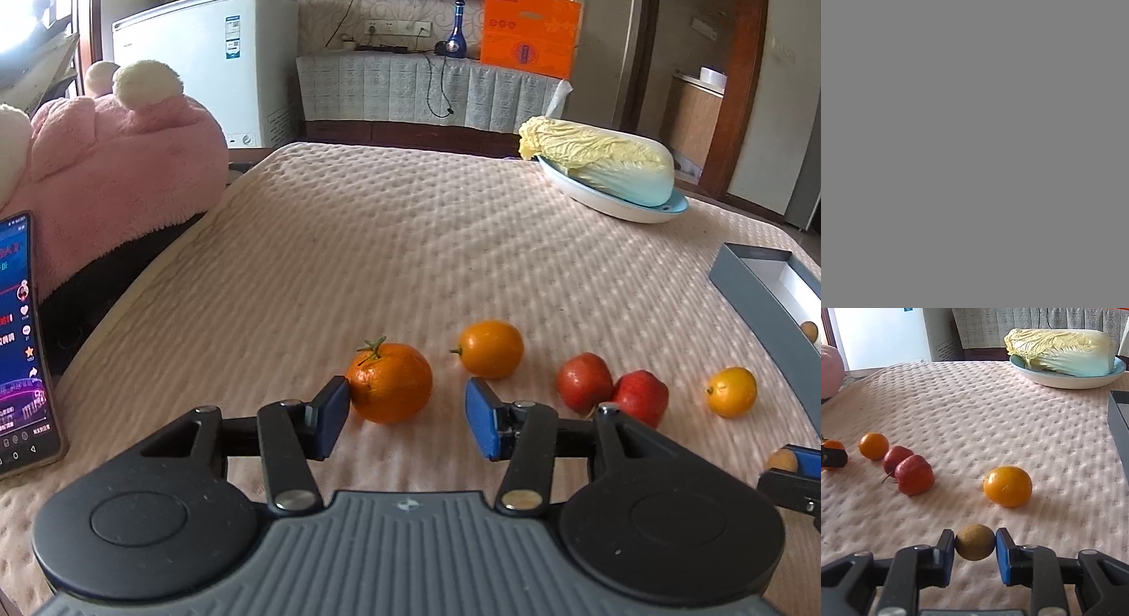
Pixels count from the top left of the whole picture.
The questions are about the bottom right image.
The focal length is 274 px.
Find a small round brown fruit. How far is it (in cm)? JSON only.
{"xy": [975, 541], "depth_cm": 13.1}
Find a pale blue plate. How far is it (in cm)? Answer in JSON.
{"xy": [1046, 377], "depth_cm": 37.1}
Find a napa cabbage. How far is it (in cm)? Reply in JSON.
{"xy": [1061, 349], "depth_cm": 38.7}
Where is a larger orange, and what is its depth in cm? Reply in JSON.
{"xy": [1007, 486], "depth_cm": 20.2}
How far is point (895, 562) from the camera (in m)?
0.082
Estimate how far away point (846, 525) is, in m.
0.217
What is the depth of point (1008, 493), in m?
0.203
